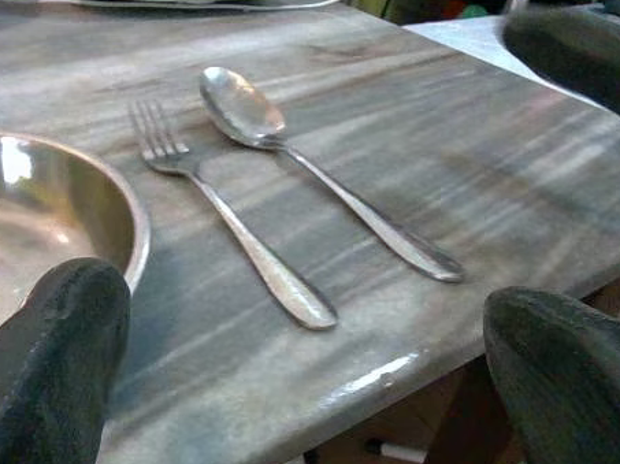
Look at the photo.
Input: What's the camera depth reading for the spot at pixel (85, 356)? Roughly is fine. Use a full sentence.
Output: Looking through the camera, the spot at pixel (85, 356) is about 3 in away.
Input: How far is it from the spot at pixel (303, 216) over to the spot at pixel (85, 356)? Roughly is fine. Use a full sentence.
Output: The vector from the spot at pixel (303, 216) to the spot at pixel (85, 356) has a length of 7 in.
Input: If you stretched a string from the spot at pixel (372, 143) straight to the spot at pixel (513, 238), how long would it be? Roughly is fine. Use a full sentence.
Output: The vector from the spot at pixel (372, 143) to the spot at pixel (513, 238) has a length of 4 in.
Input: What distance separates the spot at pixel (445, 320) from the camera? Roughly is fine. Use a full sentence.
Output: Relative to the camera, the spot at pixel (445, 320) sits at a depth of 8 in.
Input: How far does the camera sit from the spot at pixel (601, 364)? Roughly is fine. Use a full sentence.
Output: Relative to the camera, the spot at pixel (601, 364) sits at a depth of 3 in.
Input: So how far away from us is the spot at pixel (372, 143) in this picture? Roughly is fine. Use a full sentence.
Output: Looking through the camera, the spot at pixel (372, 143) is about 13 in away.
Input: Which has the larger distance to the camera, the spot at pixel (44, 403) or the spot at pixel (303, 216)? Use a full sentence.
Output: In terms of distance to the camera, between the spot at pixel (44, 403) and the spot at pixel (303, 216) the larger belongs to the spot at pixel (303, 216).
